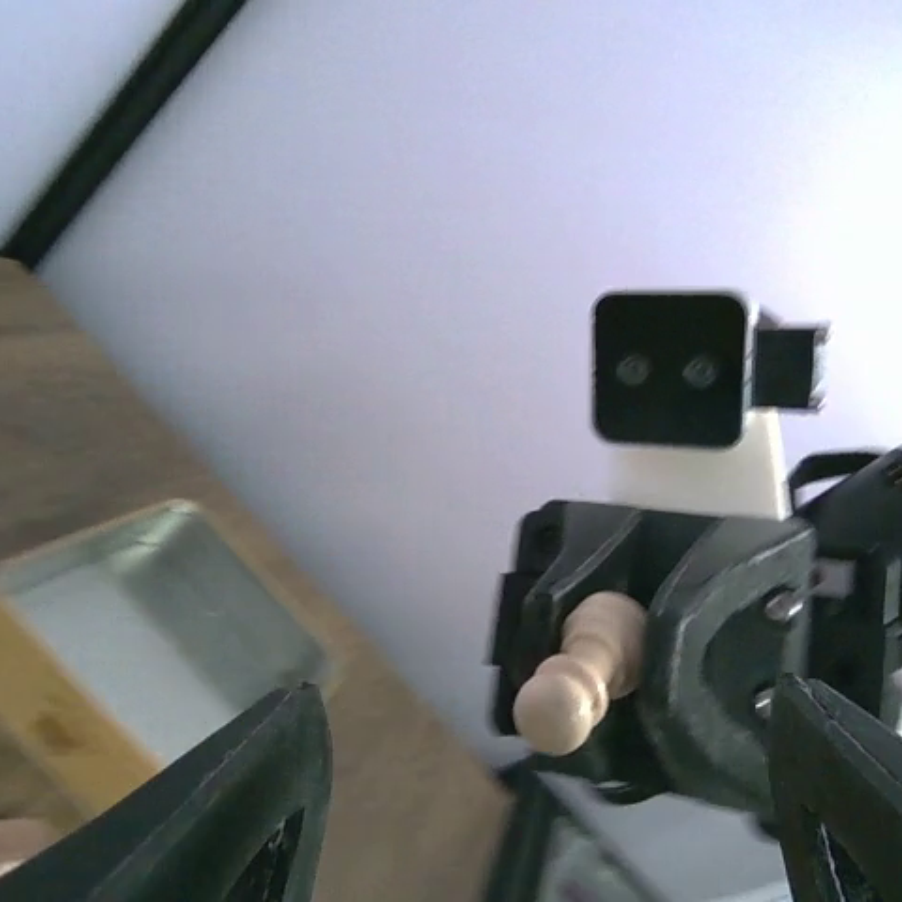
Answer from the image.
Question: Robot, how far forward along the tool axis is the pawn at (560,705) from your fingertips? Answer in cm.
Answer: 0.6 cm

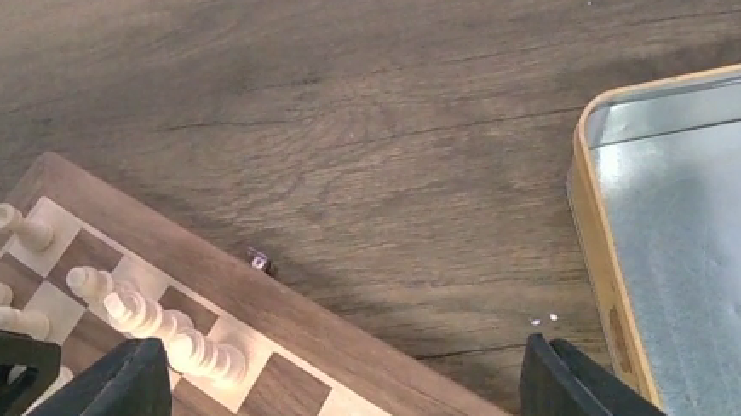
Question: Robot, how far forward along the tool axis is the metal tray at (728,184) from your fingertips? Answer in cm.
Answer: 18.9 cm

